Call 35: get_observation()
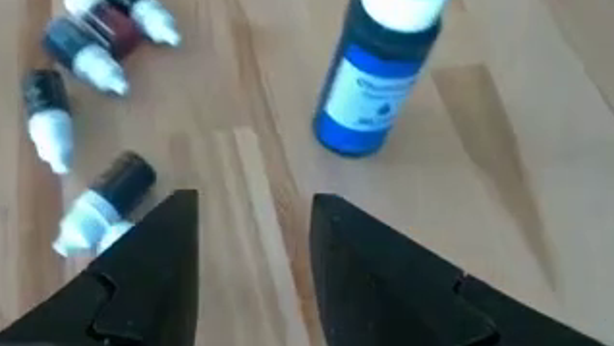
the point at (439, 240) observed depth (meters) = 0.28
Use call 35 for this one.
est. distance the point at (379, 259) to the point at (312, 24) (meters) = 0.26
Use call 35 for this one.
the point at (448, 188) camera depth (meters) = 0.29
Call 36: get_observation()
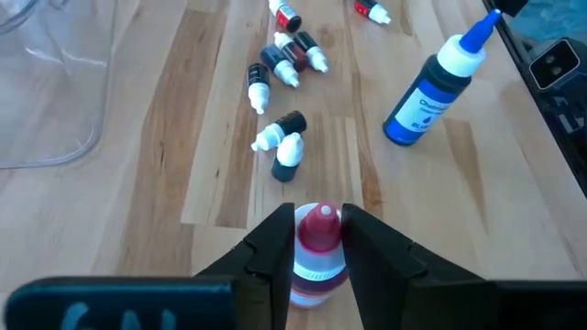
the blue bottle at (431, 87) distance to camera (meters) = 0.22
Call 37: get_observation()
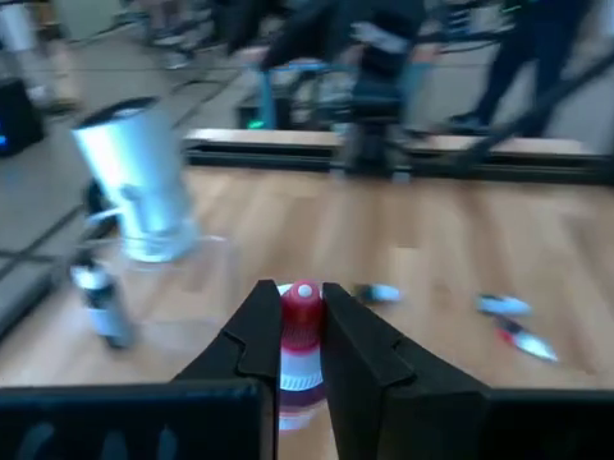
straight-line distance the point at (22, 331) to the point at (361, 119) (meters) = 0.56
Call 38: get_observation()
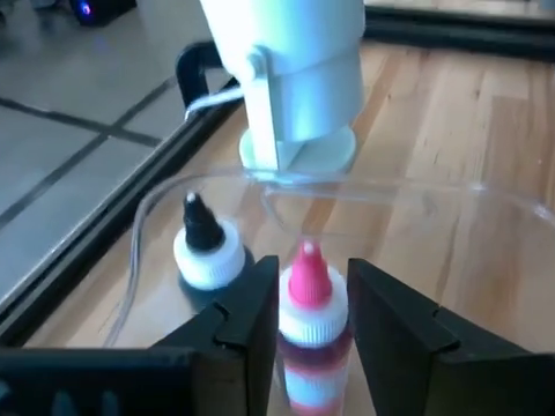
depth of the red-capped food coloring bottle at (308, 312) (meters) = 0.11
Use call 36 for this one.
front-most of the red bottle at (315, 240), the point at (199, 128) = red bottle at (315, 240)
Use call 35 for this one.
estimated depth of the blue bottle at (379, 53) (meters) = 0.23
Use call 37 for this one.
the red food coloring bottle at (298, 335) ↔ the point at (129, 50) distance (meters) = 5.72
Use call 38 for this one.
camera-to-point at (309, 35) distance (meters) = 0.22
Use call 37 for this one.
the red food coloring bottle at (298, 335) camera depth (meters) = 0.10
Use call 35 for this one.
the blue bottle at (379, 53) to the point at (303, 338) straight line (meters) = 0.11
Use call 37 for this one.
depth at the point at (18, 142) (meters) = 3.06
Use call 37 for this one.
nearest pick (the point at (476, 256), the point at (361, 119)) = point at (476, 256)
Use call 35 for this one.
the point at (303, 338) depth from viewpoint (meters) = 0.25
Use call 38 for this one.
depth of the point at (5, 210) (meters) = 1.58
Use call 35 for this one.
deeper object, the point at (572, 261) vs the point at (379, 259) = point at (572, 261)
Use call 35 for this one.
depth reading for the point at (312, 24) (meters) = 0.33
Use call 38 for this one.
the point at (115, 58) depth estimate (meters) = 2.55
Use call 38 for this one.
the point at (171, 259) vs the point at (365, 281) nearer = point at (365, 281)
